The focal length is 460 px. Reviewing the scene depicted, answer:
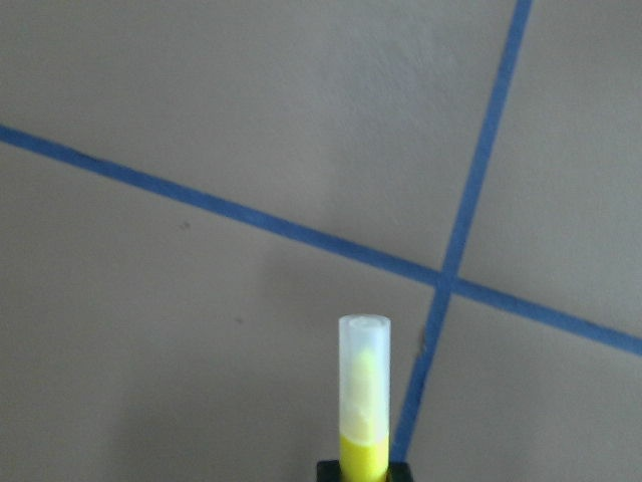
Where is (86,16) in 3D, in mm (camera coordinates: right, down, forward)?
(-168, -159, 330)

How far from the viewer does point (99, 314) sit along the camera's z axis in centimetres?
29.4

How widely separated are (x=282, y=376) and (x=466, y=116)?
0.212 metres

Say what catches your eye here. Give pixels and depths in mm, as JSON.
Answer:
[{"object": "yellow pen", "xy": [363, 403], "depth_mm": 147}]

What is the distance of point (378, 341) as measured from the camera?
151 millimetres

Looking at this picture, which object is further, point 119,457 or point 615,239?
point 615,239

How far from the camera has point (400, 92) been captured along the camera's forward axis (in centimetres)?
32.1

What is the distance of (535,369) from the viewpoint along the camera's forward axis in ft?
0.958

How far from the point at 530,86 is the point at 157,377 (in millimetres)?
315

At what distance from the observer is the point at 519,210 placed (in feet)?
1.010

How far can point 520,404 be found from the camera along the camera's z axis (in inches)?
11.36

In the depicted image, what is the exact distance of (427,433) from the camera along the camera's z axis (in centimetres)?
28.5

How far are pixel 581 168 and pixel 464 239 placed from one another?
96mm

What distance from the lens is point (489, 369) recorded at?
0.957 ft

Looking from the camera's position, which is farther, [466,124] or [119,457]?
[466,124]

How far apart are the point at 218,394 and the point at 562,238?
0.798ft

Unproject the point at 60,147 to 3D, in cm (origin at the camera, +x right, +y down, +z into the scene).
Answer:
(-17.6, -6.2, 31.1)
